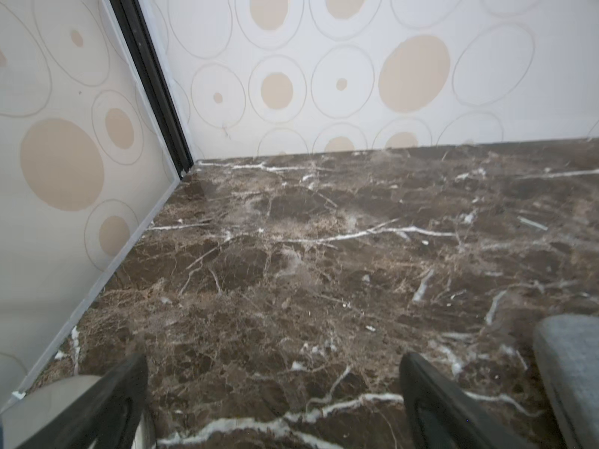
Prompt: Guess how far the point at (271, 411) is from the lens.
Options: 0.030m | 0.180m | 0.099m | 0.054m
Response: 0.180m

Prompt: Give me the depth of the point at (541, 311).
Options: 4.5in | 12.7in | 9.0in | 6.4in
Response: 9.0in

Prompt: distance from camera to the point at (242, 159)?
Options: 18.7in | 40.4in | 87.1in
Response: 18.7in

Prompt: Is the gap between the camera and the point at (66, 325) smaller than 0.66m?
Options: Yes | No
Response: Yes

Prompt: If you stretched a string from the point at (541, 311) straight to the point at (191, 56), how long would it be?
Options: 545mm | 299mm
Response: 545mm

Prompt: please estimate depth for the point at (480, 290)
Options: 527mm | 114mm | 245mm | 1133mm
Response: 245mm

